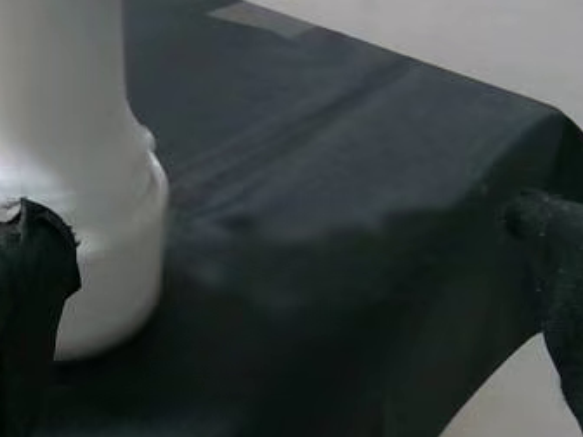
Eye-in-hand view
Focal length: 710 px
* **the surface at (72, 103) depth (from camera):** 17.3 centimeters.
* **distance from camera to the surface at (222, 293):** 22.5 centimeters.
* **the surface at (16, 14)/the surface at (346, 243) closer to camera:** The surface at (16, 14).
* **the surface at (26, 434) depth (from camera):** 8.4 centimeters.
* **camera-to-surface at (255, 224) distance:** 26.0 centimeters.
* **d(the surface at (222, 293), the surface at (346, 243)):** 5.3 centimeters.
